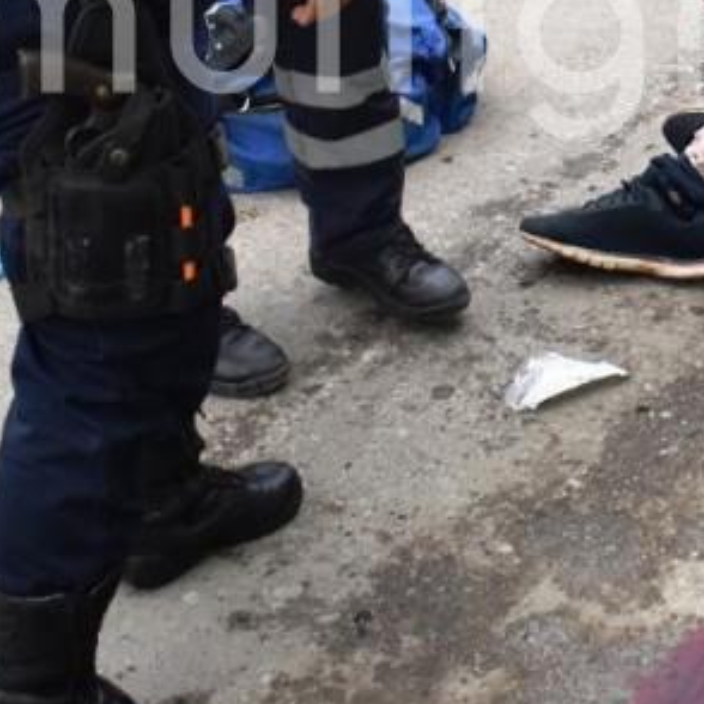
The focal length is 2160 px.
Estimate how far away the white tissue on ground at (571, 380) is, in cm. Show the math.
Endpoints: (508, 409), (623, 367)
True size ≈ 18.8 cm
Size in pixels = √((623 - 508)² + (409 - 367)²) = 122 px
Depth = focal length · true size / size in pixels = 2160 · 18.8 / 122 = 332.9 cm
